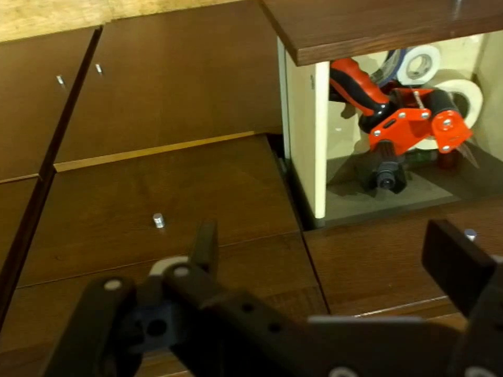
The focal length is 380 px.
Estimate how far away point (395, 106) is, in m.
0.51
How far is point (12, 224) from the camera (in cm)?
53.1
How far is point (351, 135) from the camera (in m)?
0.58
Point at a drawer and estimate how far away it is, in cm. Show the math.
Pixel: (215, 181)
Opposite edges: (37, 230), (282, 181)
Size in pixels = √((282 - 37)² + (230 - 181)²) = 250 px
Actual size ≈ 34.3 cm
Distance = focal length · actual size / size in pixels = 380 · 34.3 / 250 = 52.1 cm
